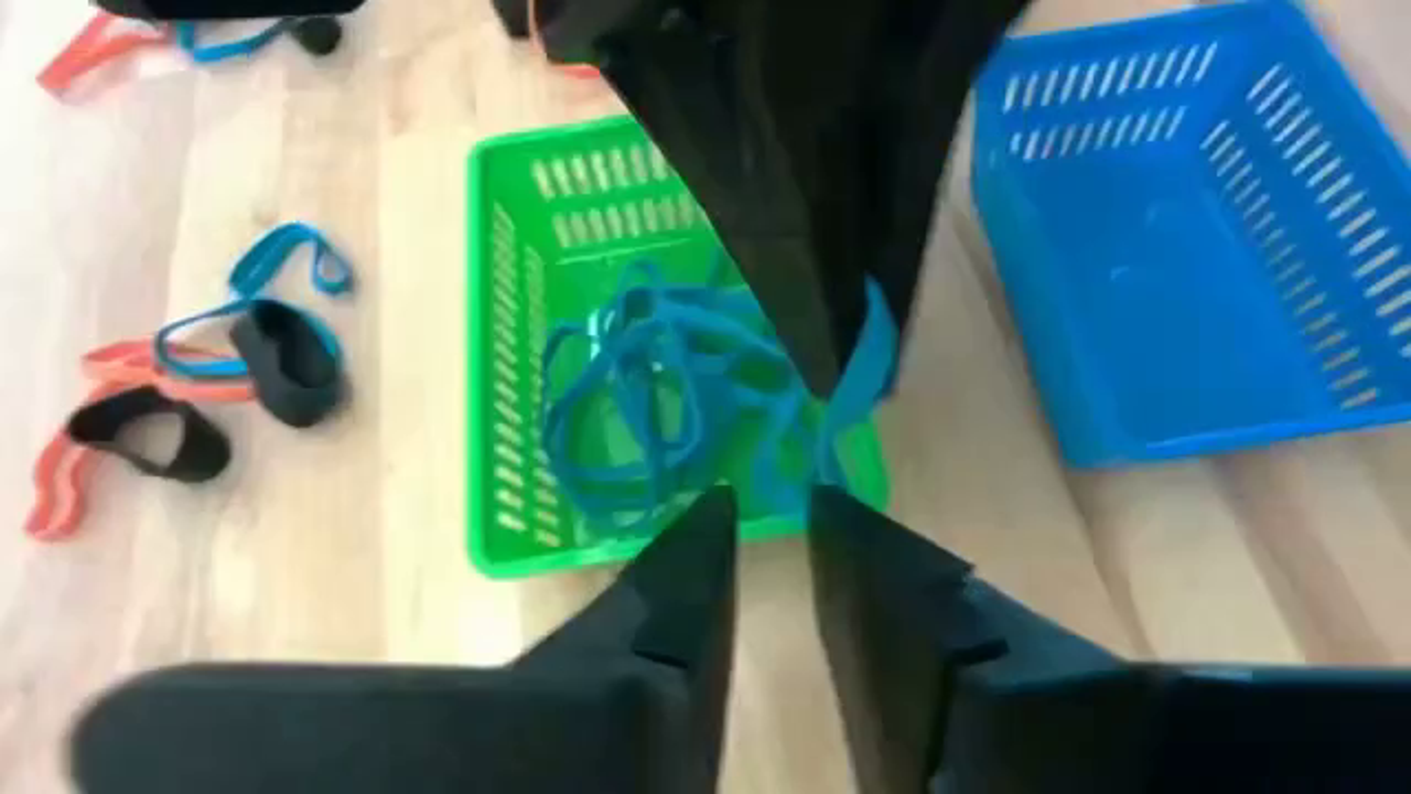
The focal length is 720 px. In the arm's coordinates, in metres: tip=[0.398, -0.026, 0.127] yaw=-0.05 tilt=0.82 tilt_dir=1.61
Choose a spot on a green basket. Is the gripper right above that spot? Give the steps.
Green basket: pixel (512, 420)
Where the gripper would land: (784, 650)
Gap right in the image ≈ -0.081 m
Gap up in the image ≈ 0.064 m
Image right, in the arm's axes = (cos(yaw), sin(yaw)) = (cos(-0.05), sin(-0.05)) = (0.999, -0.050)
Image up, in the arm's axes = (-sin(yaw), cos(yaw)) = (0.050, 0.999)
Move = gap right · image right + gap up · image up = -0.081 · (0.999, -0.050) + 0.064 · (0.050, 0.999) = (-0.078, 0.068) m
Goal = tip + move = (0.398, -0.026) + (-0.078, 0.068) = (0.320, 0.042) m
Length of the move = √((-0.078)² + 0.068²) = 0.103 m
Lined up (within 0.02 m)? 0.103 ≥ 0.02, so no
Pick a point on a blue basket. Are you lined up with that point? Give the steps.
Blue basket: pixel (1193, 243)
Where the gripper would land: (784, 650)
Gap right in the image ≈ 0.161 m
Gap up in the image ≈ 0.143 m
Image right, in the arm's axes = (cos(yaw), sin(yaw)) = (cos(-0.05), sin(-0.05)) = (0.999, -0.050)
Image up, in the arm's axes = (-sin(yaw), cos(yaw)) = (0.050, 0.999)
Move = gap right · image right + gap up · image up = 0.161 · (0.999, -0.050) + 0.143 · (0.050, 0.999) = (0.168, 0.135) m
Goal = tip + move = (0.398, -0.026) + (0.168, 0.135) = (0.566, 0.109) m
Length of the move = √(0.168² + 0.135²) = 0.216 m
Lined up (within 0.02 m)? 0.216 ≥ 0.02, so no
